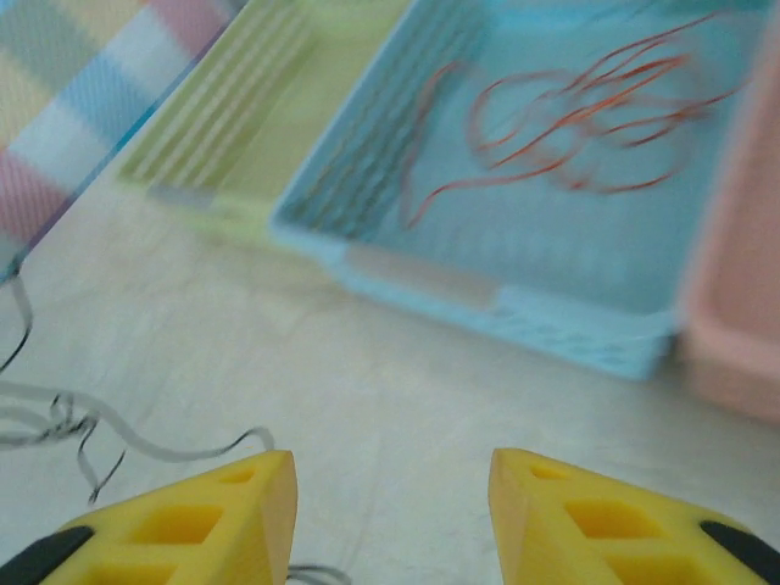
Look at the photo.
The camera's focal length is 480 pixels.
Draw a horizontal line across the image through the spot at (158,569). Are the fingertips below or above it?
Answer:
In the image, the fingertips are above the spot at (158,569).
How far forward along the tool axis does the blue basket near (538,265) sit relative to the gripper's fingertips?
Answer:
Still 19.2 centimeters.
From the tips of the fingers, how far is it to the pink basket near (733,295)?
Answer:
Around 21.6 centimeters, I'd say.
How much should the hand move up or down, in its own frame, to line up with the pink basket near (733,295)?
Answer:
Move 2.8 centimeters down.
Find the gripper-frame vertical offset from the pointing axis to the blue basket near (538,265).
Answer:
The gripper should go 3.6 centimeters down.
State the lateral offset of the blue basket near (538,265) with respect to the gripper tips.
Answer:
Looks like 8.8 centimeters right.
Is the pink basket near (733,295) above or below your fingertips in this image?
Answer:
In the image, the pink basket near (733,295) is above the fingertips.
